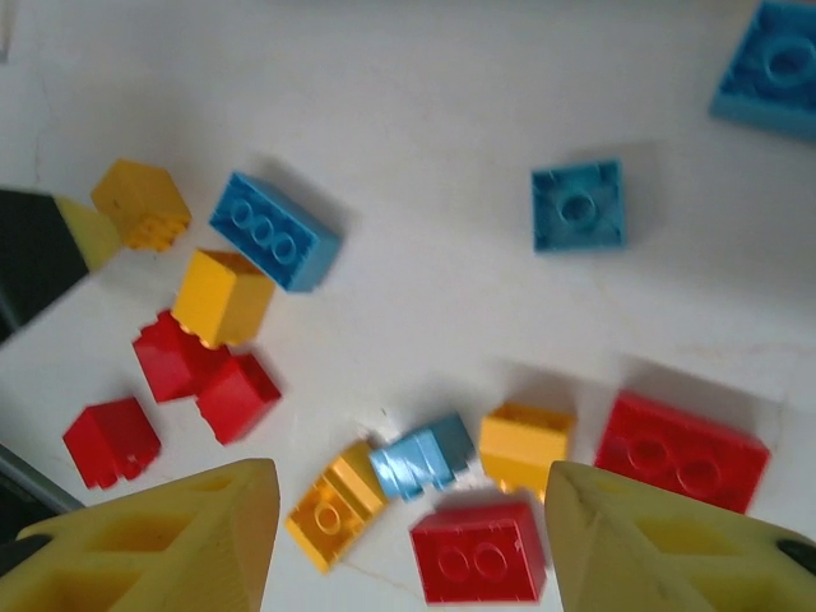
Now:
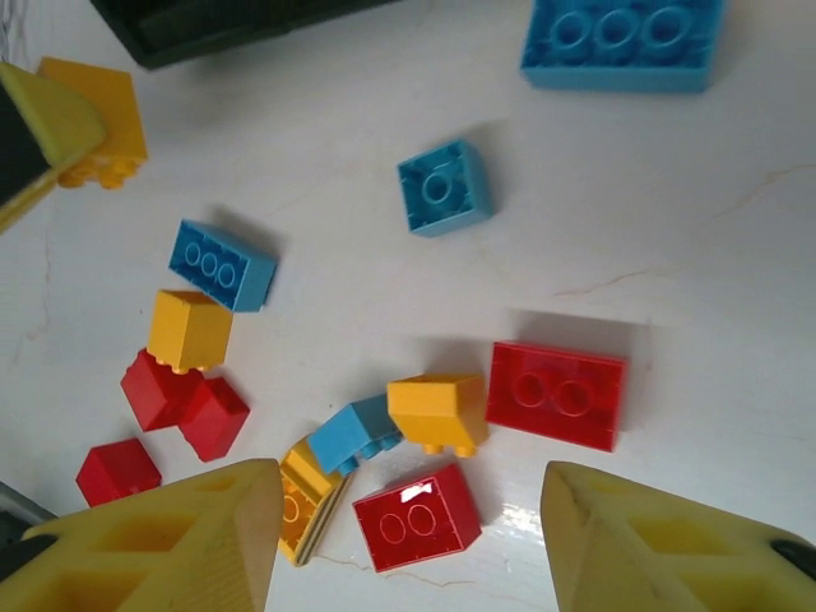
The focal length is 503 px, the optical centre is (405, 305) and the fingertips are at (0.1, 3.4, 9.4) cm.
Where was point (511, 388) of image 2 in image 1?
[624, 446]
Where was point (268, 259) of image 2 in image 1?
[331, 236]
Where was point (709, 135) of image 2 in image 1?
out of view
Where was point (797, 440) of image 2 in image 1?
out of view
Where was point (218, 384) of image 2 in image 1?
[248, 362]
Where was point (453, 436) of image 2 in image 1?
[538, 481]
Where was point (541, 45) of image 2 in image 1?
[741, 67]
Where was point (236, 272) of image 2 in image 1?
[297, 247]
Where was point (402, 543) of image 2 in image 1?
[463, 582]
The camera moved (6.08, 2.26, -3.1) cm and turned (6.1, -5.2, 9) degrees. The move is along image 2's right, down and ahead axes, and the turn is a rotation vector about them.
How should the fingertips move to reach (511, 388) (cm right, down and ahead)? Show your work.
Match in image 1: (624, 446)
Lens distortion: small
Without the rotation = (624, 446) rotated by (-6.1, 5.2, -9) degrees = (715, 471)
Parallax in x = 715 - 511 = 204 px
Pixels from centre = 715 - 405 = 310 px
Depth = (focal length · move right - pixels from centre · move ahead) / parallax = (503 · 6.08 - 310 · (-3.1)) / 204 = (3058.24 - (-961)) / 204 = 4019.24 / 204 = 19.7 cm
Right of the camera = (x - centre x) · depth / focal length = (511 - 405) · 19.7 / 503 = 4.2 cm
Down from the camera = (y - centre y) · depth / focal length = (388 - 305) · 19.7 / 503 = 3.3 cm
From the fingertips = (right, down, depth) - fingertips = (4.2, 3.3, 19.7) - (0.1, 3.4, 9.4) = (4.1, -0.1, 10.3) cm
If I closed now, would that point be between the fingertips? no
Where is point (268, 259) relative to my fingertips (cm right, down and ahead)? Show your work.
Match in image 1: (331, 236)
Lens distortion: small
Without the rotation = (331, 236) rotated by (-6.1, 5.2, -9) degrees = (372, 299)
Parallax in x = 372 - 268 = 104 px
Pixels from centre = 372 - 405 = -33 px
Depth = (focal length · move right - pixels from centre · move ahead) / parallax = (503 · 6.08 - (-33) · (-3.1)) / 104 = (3058.24 - 102.3) / 104 = 2955.94 / 104 = 28.4 cm
Right of the camera = (x - centre x) · depth / focal length = (268 - 405) · 28.4 / 503 = -7.7 cm
Down from the camera = (y - centre y) · depth / focal length = (259 - 305) · 28.4 / 503 = -2.6 cm
From the fingertips = (right, down, depth) - fingertips = (-7.7, -2.6, 28.4) - (0.1, 3.4, 9.4) = (-7.8, -6.0, 19.0) cm
If I closed now, would that point be between the fingertips? no
